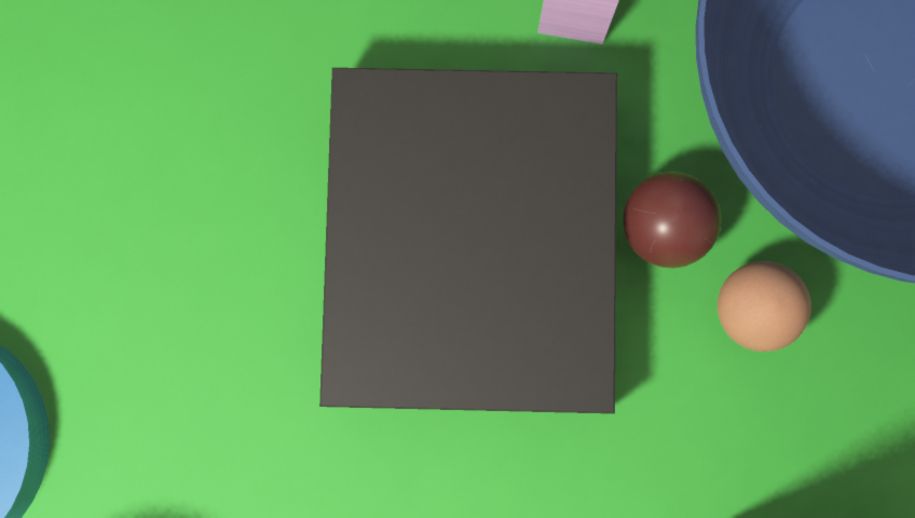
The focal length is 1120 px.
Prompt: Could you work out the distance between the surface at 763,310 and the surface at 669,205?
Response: Around 5.9 cm

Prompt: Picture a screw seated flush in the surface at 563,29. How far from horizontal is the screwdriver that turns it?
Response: Around 0°

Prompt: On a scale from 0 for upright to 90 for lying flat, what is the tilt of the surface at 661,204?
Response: Around 66°

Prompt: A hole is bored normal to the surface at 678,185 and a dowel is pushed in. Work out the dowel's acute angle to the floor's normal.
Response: Around 38°

